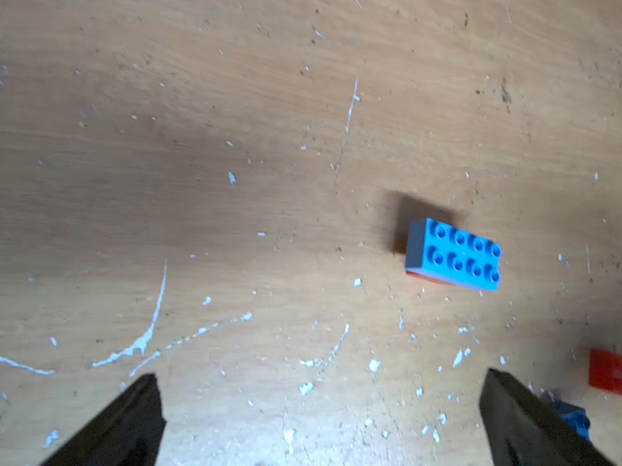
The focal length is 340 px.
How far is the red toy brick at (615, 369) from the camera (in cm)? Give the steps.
Actual span ≈ 3.0 cm
Opposite edges: (608, 391), (620, 356)
Span in pixels = sqrt((620 - 608)^2 + (391 - 356)^2) = 37 px
Distance = focal length * actual span / span in pixels = 340 * 3.0 / 37 = 27.6 cm
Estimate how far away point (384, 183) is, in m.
0.262
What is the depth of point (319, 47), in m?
0.260
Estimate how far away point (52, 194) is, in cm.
18.0
